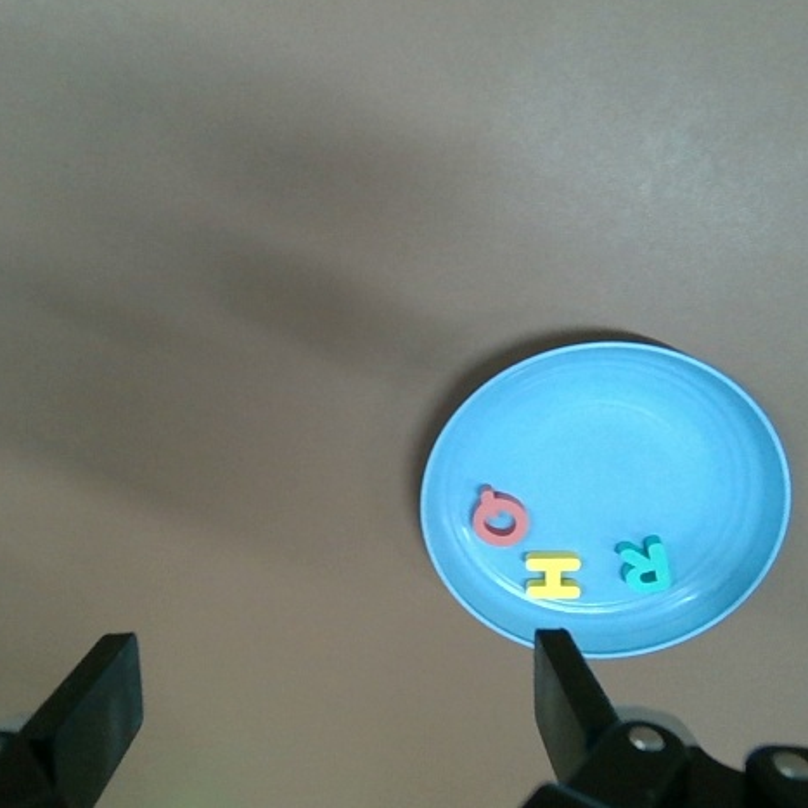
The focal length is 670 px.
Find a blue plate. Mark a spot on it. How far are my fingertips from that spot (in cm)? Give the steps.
Where the fingertips would meet: at (338, 639), depth ≈ 16.4 cm
Blue plate: at (608, 483), depth ≈ 38.1 cm
Forward = object depth - fingertip depth = 38.1 - 16.4 = 21.7 cm
Right of the fingertips ≈ 14.0 cm
Down from the fingertips ≈ -1.0 cm
Straight-line distance = sqrt(forward^2 + right^2 + down^2) = sqrt(21.7^2 + 14.0^2 + (-1.0)^2) = 25.8 cm
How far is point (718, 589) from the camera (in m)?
0.382
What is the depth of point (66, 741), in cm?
11.4
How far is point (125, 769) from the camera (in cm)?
52.0
